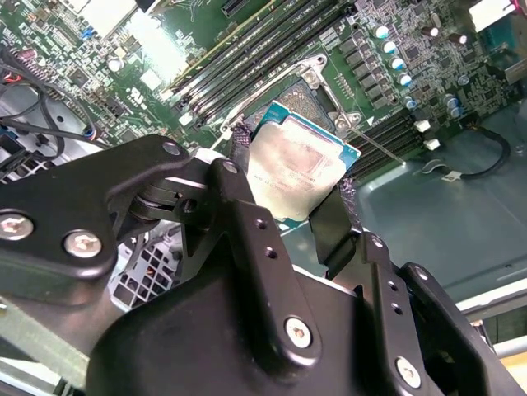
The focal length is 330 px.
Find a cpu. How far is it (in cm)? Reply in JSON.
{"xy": [288, 173], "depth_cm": 14.3}
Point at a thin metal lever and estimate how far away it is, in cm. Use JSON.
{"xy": [372, 143], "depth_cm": 28.1}
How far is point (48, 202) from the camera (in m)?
0.07
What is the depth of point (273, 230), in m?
0.09
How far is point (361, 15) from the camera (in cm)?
22.6
